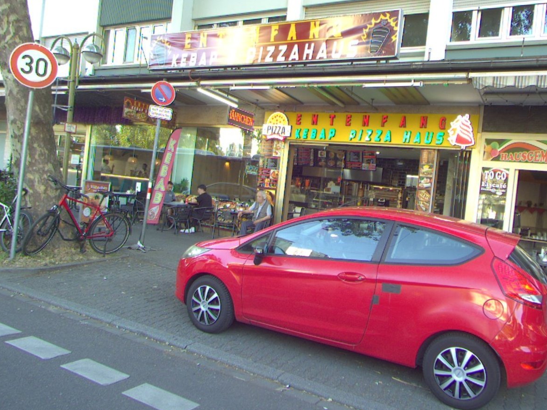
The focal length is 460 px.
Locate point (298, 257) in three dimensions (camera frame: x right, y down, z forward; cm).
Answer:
(25, 49, 455)

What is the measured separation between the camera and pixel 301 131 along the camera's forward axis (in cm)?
1085

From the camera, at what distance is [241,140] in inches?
472

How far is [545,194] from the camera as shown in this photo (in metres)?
12.8

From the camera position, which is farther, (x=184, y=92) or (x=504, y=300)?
(x=184, y=92)

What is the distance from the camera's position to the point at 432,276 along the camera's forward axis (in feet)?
12.3

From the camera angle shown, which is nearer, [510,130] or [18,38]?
[18,38]

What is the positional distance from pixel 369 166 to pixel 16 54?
31.5 ft

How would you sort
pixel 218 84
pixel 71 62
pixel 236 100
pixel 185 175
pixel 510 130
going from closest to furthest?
1. pixel 510 130
2. pixel 218 84
3. pixel 71 62
4. pixel 236 100
5. pixel 185 175

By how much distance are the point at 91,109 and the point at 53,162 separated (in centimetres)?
835

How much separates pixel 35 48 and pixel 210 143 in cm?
744

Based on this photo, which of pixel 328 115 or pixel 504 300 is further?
pixel 328 115

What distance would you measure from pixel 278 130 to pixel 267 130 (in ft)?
1.04

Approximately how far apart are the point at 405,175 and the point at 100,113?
33.0ft

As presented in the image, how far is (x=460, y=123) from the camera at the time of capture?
899 centimetres

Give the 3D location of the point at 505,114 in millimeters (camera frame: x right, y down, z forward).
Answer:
(4435, -1665, 8639)

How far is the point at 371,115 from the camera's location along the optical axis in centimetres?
999

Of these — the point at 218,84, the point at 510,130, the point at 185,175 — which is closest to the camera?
the point at 510,130

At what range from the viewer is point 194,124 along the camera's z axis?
42.0 feet

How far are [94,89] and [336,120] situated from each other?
6238 mm

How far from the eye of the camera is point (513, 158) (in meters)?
8.57

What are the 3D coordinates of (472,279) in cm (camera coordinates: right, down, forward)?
(159, 57, 364)

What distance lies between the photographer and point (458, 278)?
3.68 metres
